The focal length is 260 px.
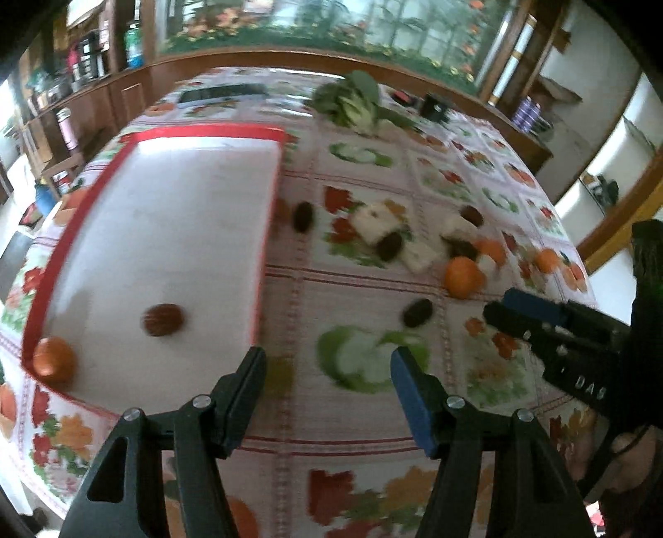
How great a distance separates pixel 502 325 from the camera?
137 mm

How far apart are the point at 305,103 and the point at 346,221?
29.1 centimetres

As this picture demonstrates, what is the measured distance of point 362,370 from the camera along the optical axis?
0.537 ft

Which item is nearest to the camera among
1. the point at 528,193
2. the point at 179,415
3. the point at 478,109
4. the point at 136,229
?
the point at 179,415

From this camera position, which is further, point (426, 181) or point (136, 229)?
point (426, 181)

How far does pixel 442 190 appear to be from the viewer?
288mm

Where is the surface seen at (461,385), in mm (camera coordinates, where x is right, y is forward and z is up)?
(105, 169, -78)

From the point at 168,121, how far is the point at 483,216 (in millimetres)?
483

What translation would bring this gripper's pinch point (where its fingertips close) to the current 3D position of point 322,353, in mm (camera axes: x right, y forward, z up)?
(-3, 34, -11)

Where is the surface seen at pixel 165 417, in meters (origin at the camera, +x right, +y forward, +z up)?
(-0.055, 0.065, -0.045)

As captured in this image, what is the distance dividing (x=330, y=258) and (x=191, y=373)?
13.5 cm

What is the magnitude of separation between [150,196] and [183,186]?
0.122 feet

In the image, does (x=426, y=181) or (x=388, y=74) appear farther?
(x=388, y=74)

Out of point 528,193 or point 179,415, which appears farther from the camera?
point 528,193

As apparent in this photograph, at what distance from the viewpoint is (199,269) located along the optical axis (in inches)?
6.82

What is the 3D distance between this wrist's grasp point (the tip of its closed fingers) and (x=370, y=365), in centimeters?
5.1

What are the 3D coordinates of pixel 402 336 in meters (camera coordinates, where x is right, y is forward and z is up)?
(0.055, 0.181, -0.038)

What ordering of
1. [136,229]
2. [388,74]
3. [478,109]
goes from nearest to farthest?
[136,229]
[388,74]
[478,109]

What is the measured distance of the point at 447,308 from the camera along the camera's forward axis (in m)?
0.201

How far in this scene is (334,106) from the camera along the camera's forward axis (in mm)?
318

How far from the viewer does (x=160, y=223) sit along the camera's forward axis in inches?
7.33

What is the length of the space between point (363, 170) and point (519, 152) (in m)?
1.501

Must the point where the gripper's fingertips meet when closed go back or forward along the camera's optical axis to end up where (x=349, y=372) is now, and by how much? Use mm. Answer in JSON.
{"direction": "forward", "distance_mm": 31}

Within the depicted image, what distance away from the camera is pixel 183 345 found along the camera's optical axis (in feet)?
0.474

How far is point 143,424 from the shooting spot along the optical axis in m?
0.056

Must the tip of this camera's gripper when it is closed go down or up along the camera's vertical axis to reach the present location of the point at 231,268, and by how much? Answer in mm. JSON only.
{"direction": "up", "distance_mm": 47}

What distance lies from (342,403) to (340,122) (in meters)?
0.359
